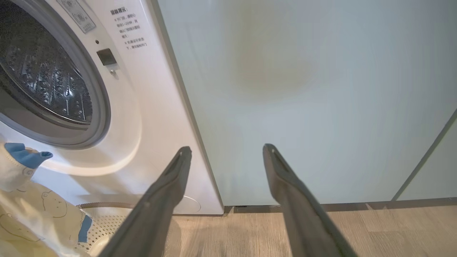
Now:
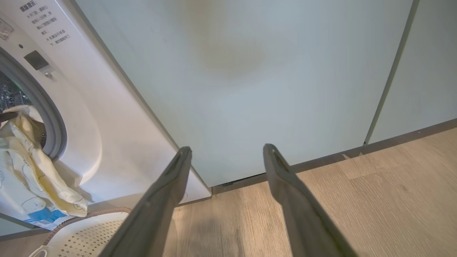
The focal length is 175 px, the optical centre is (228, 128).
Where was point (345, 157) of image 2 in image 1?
[367, 208]
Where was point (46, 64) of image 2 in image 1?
[114, 62]
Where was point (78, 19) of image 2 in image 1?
[159, 31]
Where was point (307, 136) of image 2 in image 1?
[337, 179]
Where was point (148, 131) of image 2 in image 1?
[186, 140]
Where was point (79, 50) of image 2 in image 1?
[151, 58]
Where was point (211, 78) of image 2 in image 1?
[261, 106]
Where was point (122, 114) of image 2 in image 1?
[168, 121]
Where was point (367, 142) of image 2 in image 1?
[396, 198]
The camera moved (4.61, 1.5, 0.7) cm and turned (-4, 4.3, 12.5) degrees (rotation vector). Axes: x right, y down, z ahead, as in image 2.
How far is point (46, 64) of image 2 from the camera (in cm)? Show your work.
Same point in image 1: (114, 62)
Lens distortion: too large to triangulate
Depth ≈ 23.1 cm
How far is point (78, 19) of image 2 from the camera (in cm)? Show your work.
Same point in image 1: (159, 31)
Lens distortion: too large to triangulate
Depth ≈ 18.9 cm
